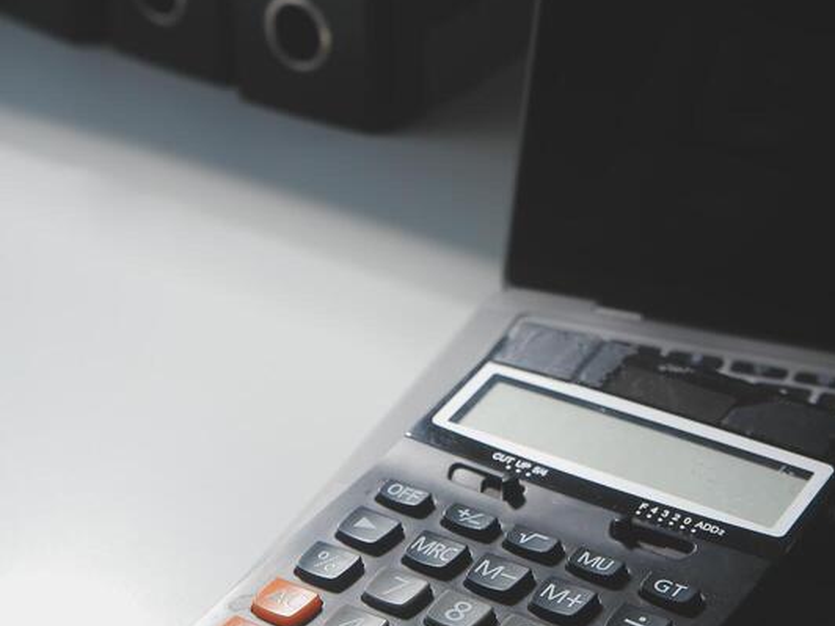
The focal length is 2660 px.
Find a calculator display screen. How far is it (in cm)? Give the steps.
Position in the image: (633, 452)
Edges: (457, 399), (799, 499)
Apparent span = √((799 - 457)² + (499 - 399)²) = 356 px
Physical span ≈ 9.4 cm
Distance from the camera = focal length × physical span / apparent span = 2660 × 9.4 / 356 = 70.2 cm
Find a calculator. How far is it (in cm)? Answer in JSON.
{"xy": [501, 590], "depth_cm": 65.3}
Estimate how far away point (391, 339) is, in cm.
83.1
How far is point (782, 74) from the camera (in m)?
0.793
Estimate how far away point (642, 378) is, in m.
0.722
